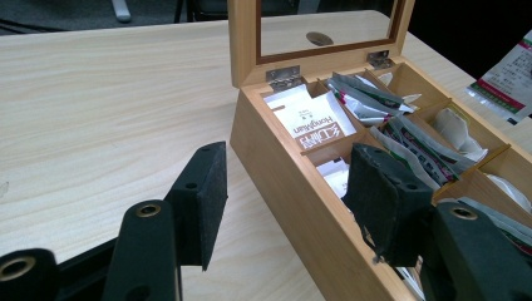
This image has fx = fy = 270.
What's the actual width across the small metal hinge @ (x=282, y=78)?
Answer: Probably around 0.8 inches.
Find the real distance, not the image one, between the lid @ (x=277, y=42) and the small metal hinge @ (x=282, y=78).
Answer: approx 1.3 inches
